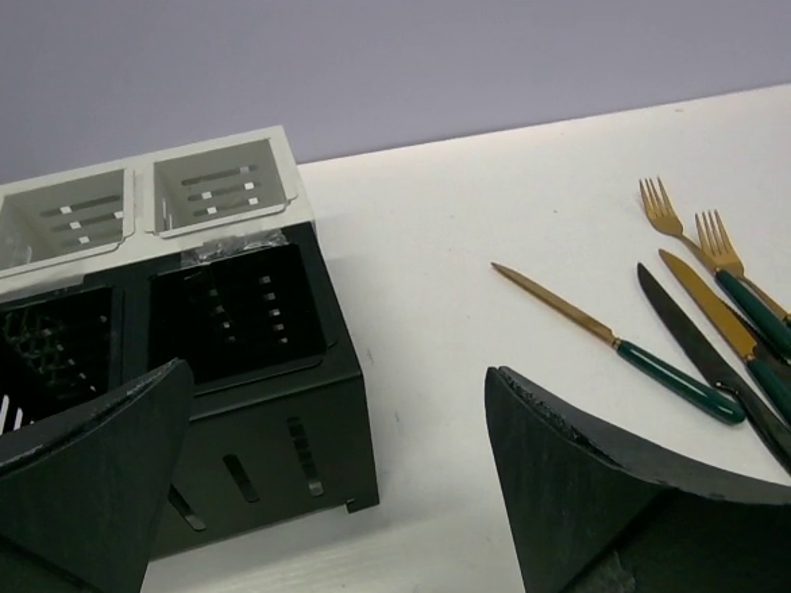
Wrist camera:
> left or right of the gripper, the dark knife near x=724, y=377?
right
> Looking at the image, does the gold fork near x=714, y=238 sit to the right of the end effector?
yes
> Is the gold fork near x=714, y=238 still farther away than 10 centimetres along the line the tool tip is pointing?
yes
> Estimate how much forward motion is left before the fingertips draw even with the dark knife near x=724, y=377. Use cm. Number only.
10.5
